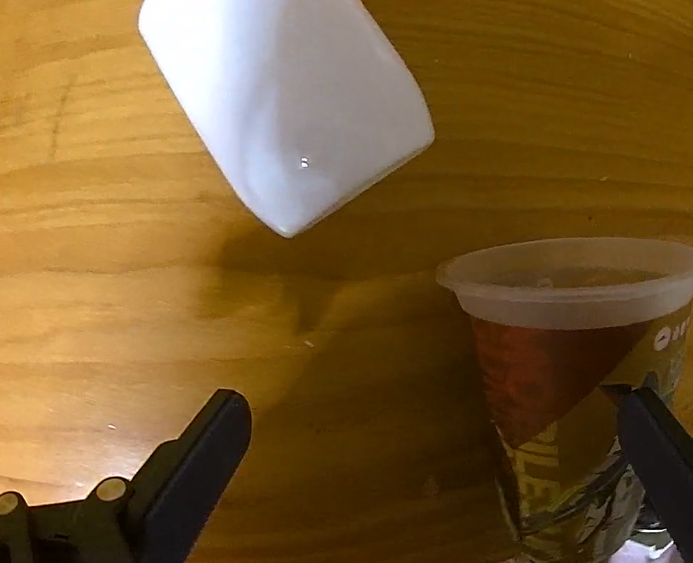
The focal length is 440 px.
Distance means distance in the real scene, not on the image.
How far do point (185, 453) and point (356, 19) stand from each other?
0.119m

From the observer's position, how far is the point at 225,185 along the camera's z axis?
0.500 feet

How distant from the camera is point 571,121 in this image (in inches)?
6.81

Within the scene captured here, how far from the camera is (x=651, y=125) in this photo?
0.595ft

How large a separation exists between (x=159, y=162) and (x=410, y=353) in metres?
0.117

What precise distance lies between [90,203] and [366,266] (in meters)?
0.108

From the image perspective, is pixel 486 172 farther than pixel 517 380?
Yes

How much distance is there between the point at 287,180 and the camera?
0.112 m

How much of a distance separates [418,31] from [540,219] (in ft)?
0.313

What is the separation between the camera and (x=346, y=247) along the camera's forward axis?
159 mm

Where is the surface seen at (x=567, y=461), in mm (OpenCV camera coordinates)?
(64, 55, 113)

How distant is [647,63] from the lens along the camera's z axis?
0.597ft

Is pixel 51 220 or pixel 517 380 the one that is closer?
pixel 517 380

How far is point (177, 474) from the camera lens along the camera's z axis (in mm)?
82

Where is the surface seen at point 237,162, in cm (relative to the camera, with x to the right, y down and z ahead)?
(-3.1, -3.2, 11.6)

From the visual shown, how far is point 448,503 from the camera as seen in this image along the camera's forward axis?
0.543 feet

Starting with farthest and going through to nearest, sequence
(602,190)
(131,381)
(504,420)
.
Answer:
(602,190)
(131,381)
(504,420)

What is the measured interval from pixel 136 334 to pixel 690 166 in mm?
283

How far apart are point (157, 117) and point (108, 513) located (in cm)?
13.3

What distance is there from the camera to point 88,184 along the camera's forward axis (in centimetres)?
14.4

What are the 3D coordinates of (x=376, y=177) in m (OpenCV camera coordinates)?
(0.007, -0.027, 0.114)

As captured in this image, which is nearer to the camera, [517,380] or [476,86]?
[517,380]

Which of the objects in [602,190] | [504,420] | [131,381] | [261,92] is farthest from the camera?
[602,190]
